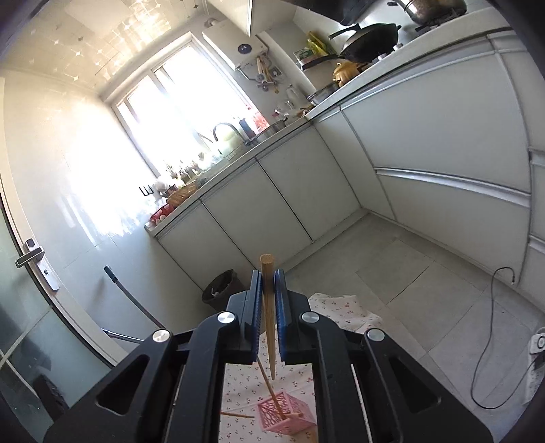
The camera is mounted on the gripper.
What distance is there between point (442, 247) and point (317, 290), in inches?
27.2
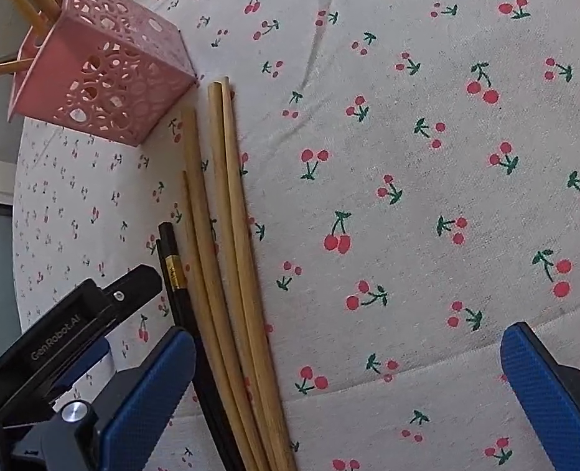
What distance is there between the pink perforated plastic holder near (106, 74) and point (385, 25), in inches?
6.0
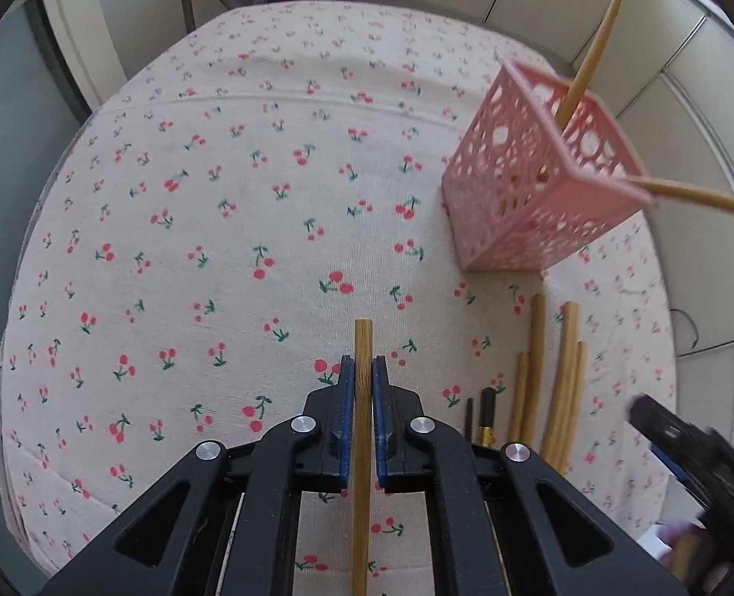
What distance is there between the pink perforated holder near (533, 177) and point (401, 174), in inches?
4.0
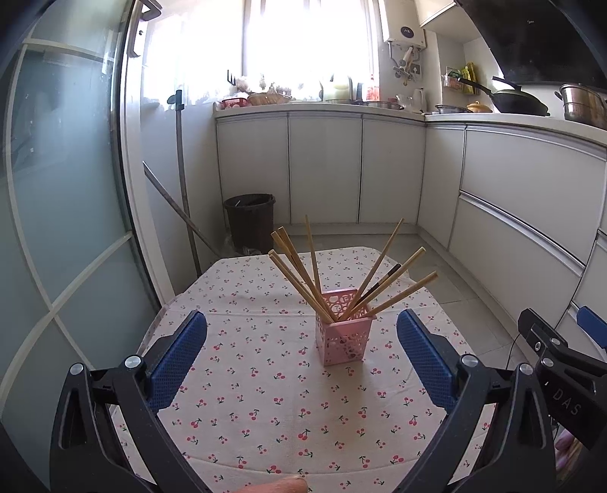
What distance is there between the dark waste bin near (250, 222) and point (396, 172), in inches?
34.3
